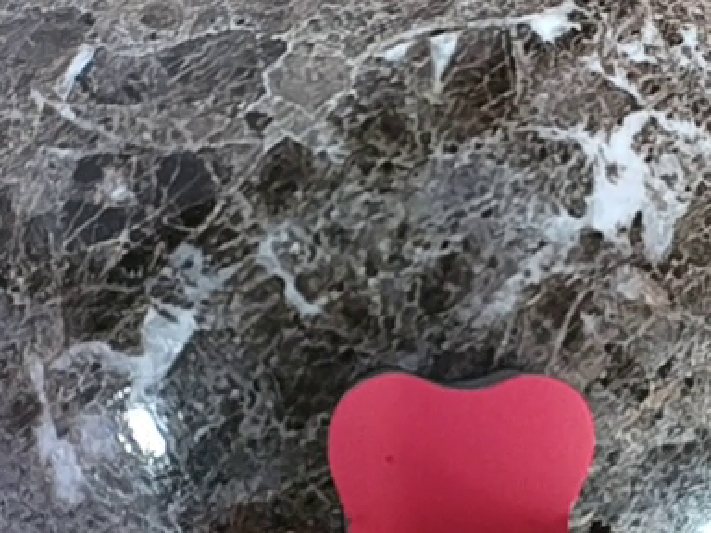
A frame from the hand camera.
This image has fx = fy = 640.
Input: which is deeper the red eraser at x=460, y=506 or the spot at x=619, y=110
Use a full sentence.
Output: Of the pair the red eraser at x=460, y=506 and the spot at x=619, y=110, the one farther out is the spot at x=619, y=110.
Input: Distance from camera to the spot at x=206, y=520: does it exceed 3 inches? Yes or no?
Output: Yes
Input: Which of the spot at x=300, y=413 and the spot at x=387, y=489 is at the greater distance from the camera? Use a full sentence.
Output: Looking at the spot at x=300, y=413 and the spot at x=387, y=489, the one further back is the spot at x=300, y=413.
